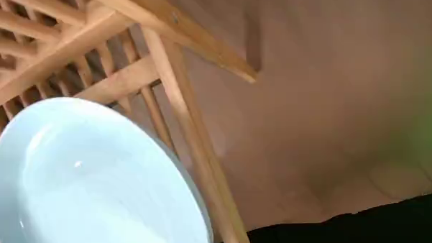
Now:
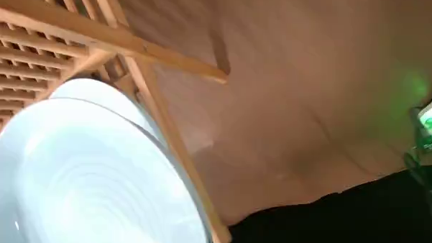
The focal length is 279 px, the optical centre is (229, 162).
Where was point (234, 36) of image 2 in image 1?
[274, 23]
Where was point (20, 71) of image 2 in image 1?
out of view
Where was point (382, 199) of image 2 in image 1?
[404, 224]
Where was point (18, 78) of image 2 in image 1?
out of view
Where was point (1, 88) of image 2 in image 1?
out of view
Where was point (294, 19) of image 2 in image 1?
[353, 8]
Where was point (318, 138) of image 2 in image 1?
[346, 154]
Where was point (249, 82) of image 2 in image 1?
[281, 83]
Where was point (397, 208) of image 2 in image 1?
[421, 236]
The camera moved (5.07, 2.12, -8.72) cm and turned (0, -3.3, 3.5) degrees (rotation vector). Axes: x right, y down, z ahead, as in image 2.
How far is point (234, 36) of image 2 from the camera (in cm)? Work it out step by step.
In image 1: (274, 23)
Lens distortion: small
Without the rotation = (274, 23) rotated by (0, 3.3, -3.5) degrees = (282, 19)
Shift in x = 282 - 234 = 48 px
Pixels from centre = 282 - 229 = 53 px
Depth = (focal length · move right - pixels from centre · move ahead) / shift = (279 · 5.07 - 53 · (-8.72)) / 48 = (1414.53 - (-462.16)) / 48 = 1876.69 / 48 = 39.1 cm
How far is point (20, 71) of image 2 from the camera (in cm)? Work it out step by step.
In image 1: out of view, so can't triangulate
Depth ≈ 23.7 cm
